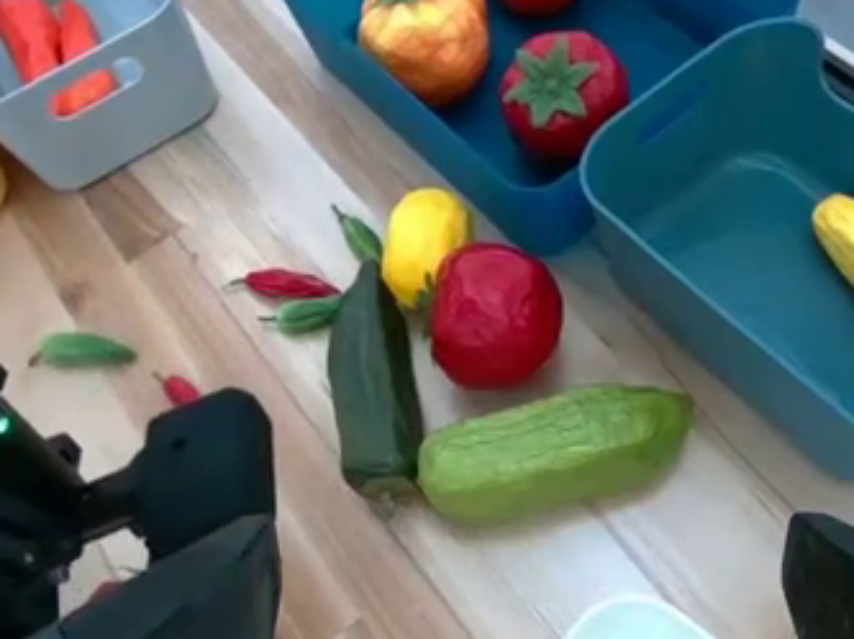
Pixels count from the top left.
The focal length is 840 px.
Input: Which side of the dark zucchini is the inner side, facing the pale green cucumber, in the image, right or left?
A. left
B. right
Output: B
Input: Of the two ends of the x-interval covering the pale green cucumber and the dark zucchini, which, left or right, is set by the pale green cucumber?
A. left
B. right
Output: B
